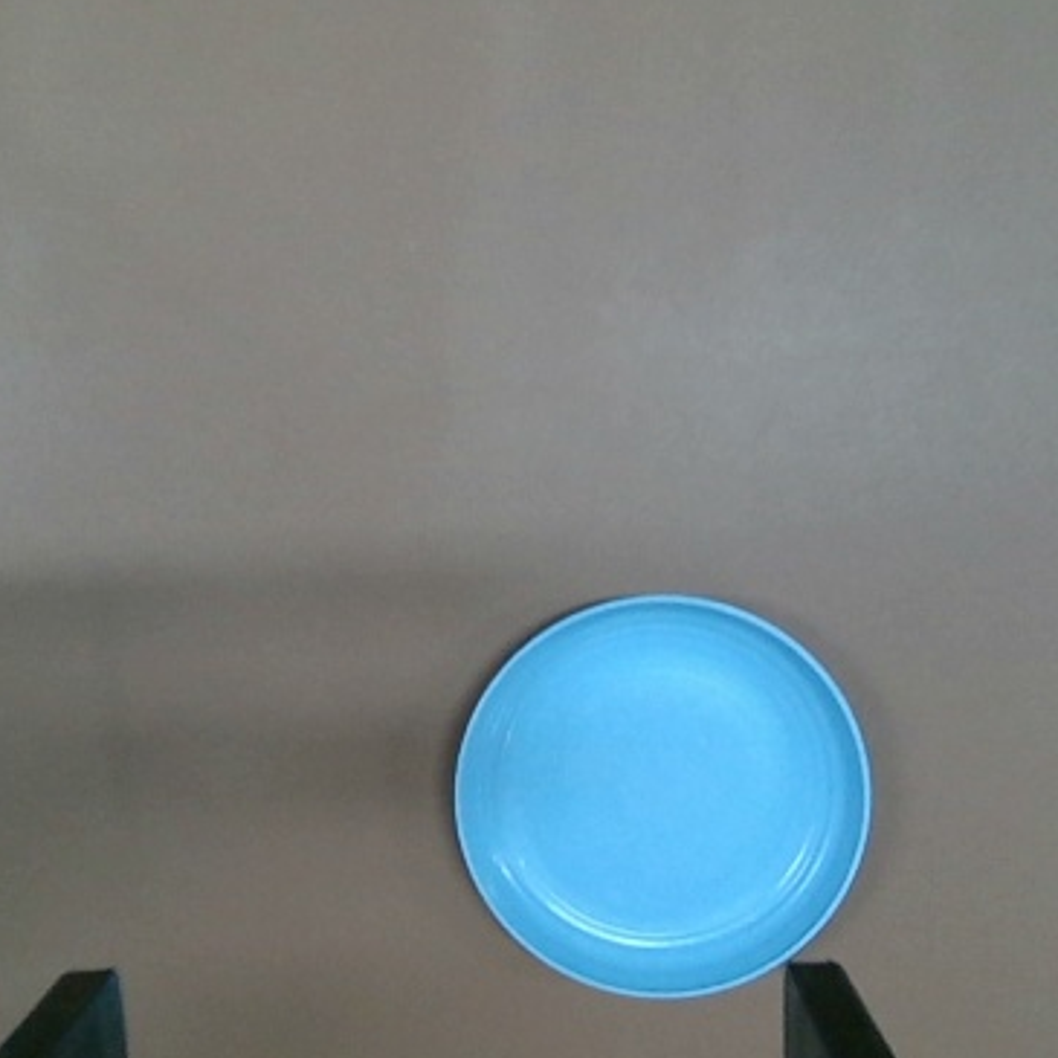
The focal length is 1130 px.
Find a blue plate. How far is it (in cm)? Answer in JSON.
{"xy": [662, 786], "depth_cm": 55.0}
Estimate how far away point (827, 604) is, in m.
0.54
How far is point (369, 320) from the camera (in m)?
0.54
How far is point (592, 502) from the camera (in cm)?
54.4
